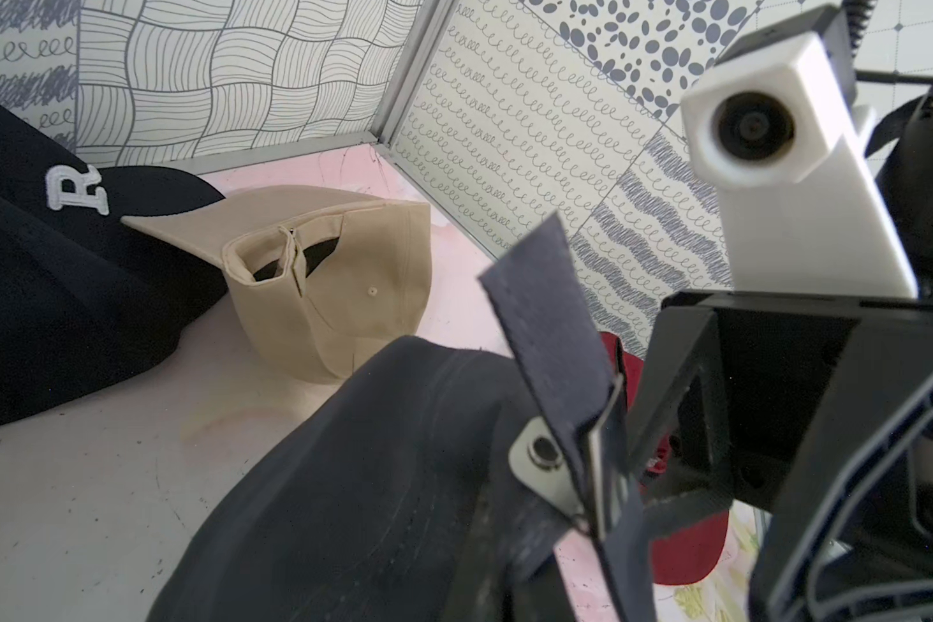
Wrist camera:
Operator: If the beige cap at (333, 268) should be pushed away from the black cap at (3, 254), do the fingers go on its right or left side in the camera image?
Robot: left
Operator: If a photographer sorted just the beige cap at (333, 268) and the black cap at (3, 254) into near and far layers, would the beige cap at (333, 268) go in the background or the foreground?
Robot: the background
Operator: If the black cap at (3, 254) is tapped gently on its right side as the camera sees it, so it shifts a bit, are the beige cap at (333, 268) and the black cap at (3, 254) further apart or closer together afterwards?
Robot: further apart
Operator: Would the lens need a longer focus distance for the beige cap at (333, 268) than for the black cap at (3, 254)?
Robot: yes
